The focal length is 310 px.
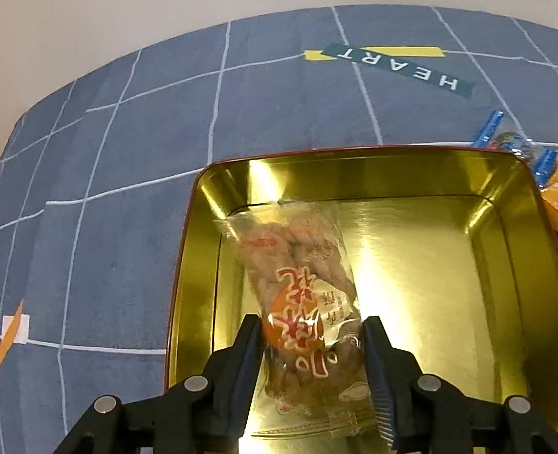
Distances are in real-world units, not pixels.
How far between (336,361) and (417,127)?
0.587 feet

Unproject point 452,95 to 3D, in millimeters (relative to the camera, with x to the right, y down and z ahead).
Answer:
(141, -112, 215)

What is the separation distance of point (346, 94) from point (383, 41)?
9.9cm

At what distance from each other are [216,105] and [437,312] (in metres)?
0.233

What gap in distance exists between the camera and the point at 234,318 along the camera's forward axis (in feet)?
0.545

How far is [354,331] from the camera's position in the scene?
105 millimetres

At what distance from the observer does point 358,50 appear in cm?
26.0

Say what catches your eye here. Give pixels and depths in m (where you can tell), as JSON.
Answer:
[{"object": "gold tin", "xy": [537, 265], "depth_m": 0.116}, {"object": "clear twist-snack bag", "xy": [301, 296]}]

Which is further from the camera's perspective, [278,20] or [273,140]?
[278,20]

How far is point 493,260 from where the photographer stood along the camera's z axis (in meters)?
0.152

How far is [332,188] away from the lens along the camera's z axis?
17.4 centimetres

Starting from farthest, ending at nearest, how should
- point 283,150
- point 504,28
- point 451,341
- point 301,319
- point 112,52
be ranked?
point 112,52 → point 504,28 → point 283,150 → point 451,341 → point 301,319

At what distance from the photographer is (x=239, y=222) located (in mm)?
133

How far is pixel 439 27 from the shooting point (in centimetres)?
26.5

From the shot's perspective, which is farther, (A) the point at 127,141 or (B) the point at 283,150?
(A) the point at 127,141

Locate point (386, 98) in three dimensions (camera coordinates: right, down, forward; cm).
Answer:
(8.3, -10.3, 22.4)

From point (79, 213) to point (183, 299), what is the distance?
17.4 centimetres

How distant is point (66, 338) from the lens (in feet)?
0.604
